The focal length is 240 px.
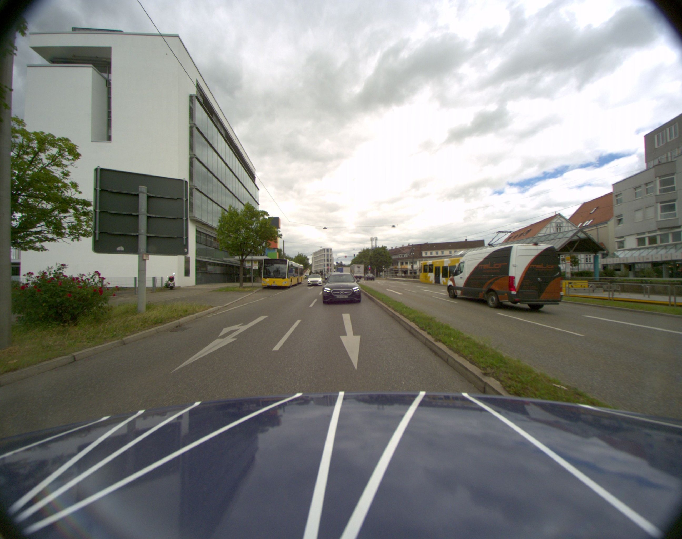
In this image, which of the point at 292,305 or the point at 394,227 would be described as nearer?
the point at 292,305

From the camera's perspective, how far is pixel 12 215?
9.94 metres

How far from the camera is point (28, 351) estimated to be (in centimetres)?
468

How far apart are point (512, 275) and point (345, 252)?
5571 cm

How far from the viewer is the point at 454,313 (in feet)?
30.5

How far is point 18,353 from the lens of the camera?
4747 mm

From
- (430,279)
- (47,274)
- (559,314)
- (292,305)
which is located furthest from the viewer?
(430,279)

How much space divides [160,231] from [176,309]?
3.04 m

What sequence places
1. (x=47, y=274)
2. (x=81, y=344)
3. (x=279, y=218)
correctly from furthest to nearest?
(x=279, y=218) → (x=47, y=274) → (x=81, y=344)

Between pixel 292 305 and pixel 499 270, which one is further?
pixel 292 305

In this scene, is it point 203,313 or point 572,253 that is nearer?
point 572,253

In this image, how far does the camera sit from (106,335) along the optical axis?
6124 mm

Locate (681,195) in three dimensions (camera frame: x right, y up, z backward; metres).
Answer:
(35.72, 8.04, -25.23)

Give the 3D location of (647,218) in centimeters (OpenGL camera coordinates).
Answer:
(3673, 644, -2878)

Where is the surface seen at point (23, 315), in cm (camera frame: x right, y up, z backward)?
(-804, -110, -603)

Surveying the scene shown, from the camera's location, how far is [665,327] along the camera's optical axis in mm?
7480

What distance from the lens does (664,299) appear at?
11830mm

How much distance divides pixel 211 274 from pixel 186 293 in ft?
41.2

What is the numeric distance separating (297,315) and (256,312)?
7.67ft

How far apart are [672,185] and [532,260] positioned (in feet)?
116

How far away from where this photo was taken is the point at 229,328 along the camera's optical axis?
293 inches

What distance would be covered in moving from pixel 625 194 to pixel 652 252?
337 inches

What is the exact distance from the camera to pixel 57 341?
5541 millimetres
